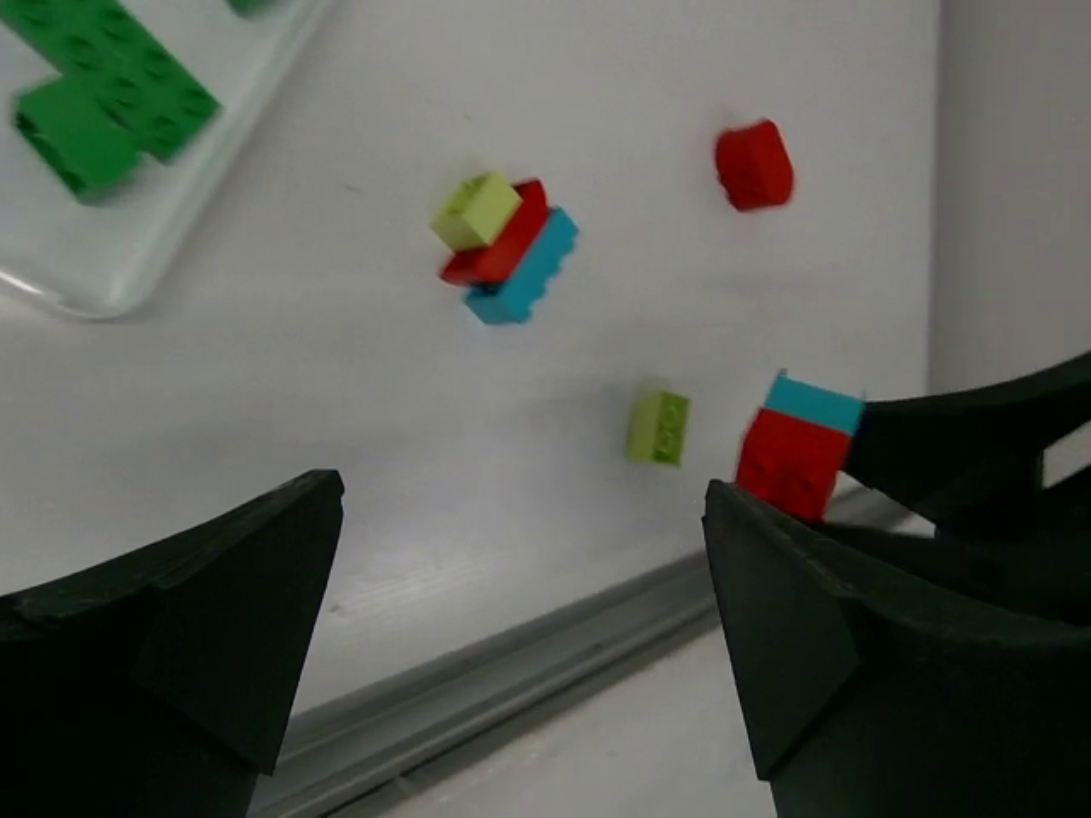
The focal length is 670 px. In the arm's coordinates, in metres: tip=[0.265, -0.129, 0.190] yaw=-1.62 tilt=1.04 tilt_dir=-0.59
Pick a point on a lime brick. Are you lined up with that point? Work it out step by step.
Lime brick: at (479, 208)
Going straight down, the gripper lands at: (256, 435)
Gap right in the picture ≈ 0.094 m
Gap up in the picture ≈ 0.106 m
Picture right, in the arm's axes = (cos(yaw), sin(yaw)) = (cos(-1.62), sin(-1.62)) = (-0.049, -0.999)
Picture up, in the arm's axes = (-sin(yaw), cos(yaw)) = (0.999, -0.049)
Move = gap right · picture right + gap up · picture up = 0.094 · (-0.049, -0.999) + 0.106 · (0.999, -0.049) = (0.101, -0.099) m
New position = tip + move = (0.265, -0.129) + (0.101, -0.099) = (0.366, -0.228) m
Length of the move = √(0.101² + (-0.099)²) = 0.141 m
Lined up (within 0.02 m)? 0.141 ≥ 0.02, so no
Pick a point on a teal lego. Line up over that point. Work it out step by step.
Teal lego: at (508, 302)
Going straight down, the gripper lands at: (256, 435)
Gap right in the picture ≈ 0.111 m
Gap up in the picture ≈ 0.063 m
Picture right, in the arm's axes = (cos(yaw), sin(yaw)) = (cos(-1.62), sin(-1.62)) = (-0.049, -0.999)
Picture up, in the arm's axes = (-sin(yaw), cos(yaw)) = (0.999, -0.049)
Move = gap right · picture right + gap up · picture up = 0.111 · (-0.049, -0.999) + 0.063 · (0.999, -0.049) = (0.057, -0.114) m
New position = tip + move = (0.265, -0.129) + (0.057, -0.114) = (0.322, -0.243) m
Length of the move = √(0.057² + (-0.114)²) = 0.127 m
Lined up already (within 0.02 m)? 0.127 ≥ 0.02, so no
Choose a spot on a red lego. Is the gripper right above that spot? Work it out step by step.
Red lego: at (752, 154)
Going straight down, the gripper lands at: (256, 435)
Gap right in the picture ≈ 0.312 m
Gap up in the picture ≈ 0.179 m
Picture right, in the arm's axes = (cos(yaw), sin(yaw)) = (cos(-1.62), sin(-1.62)) = (-0.049, -0.999)
Picture up, in the arm's axes = (-sin(yaw), cos(yaw)) = (0.999, -0.049)
Move = gap right · picture right + gap up · picture up = 0.312 · (-0.049, -0.999) + 0.179 · (0.999, -0.049) = (0.164, -0.320) m
New position = tip + move = (0.265, -0.129) + (0.164, -0.320) = (0.429, -0.449) m
Length of the move = √(0.164² + (-0.320)²) = 0.360 m
Lined up (within 0.02 m)? 0.360 ≥ 0.02, so no
